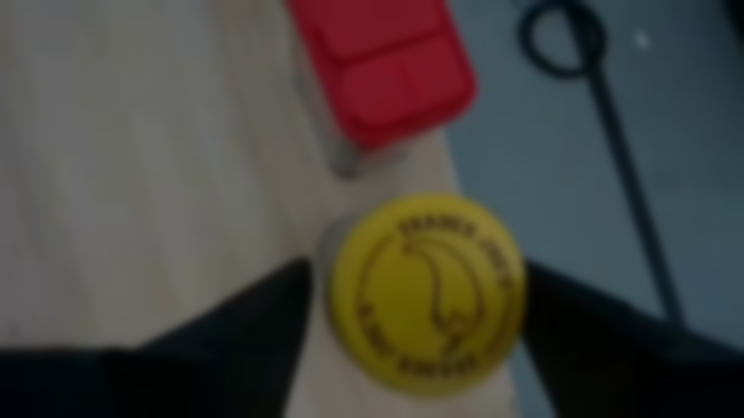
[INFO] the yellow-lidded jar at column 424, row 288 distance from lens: 3.4 inches
